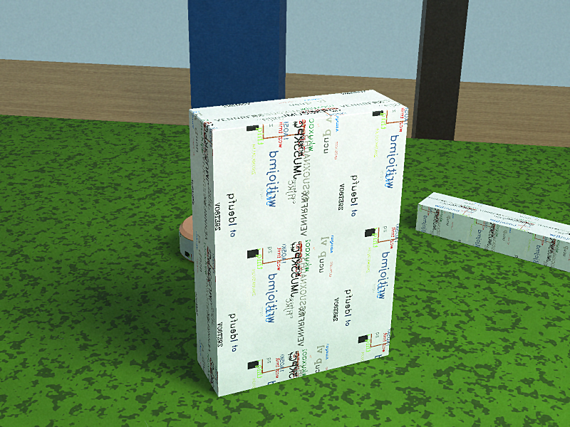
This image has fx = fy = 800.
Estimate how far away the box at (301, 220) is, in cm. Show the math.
Actual span ≈ 24.3 cm
Edges: (297, 97), (307, 374)
Span in the image = √((307 − 297)² + (374 − 97)²) = 277 px
Distance from the camera = focal length × actual span ÷ span in the image = 800 × 24.3 ÷ 277 = 70.2 cm
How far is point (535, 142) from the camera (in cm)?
418.7
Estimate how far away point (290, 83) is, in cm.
519.3
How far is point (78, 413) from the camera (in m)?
0.66
